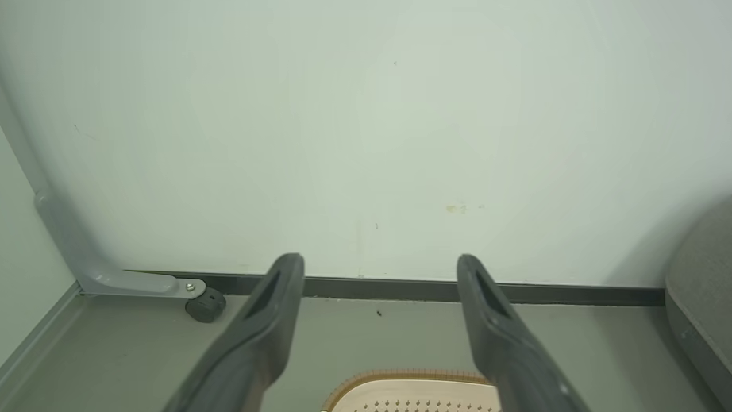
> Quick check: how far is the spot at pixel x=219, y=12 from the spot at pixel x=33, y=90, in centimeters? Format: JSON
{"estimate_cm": 29.6}
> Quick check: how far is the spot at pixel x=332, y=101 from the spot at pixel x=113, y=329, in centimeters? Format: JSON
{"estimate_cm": 54.8}
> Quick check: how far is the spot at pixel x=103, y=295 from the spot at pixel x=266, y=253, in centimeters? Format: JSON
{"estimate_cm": 33.8}
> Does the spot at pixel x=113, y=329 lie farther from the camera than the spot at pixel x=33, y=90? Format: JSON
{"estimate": true}
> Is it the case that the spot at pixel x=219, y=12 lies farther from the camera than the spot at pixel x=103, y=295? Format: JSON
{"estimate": false}
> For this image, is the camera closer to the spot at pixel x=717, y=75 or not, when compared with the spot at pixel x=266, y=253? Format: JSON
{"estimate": true}
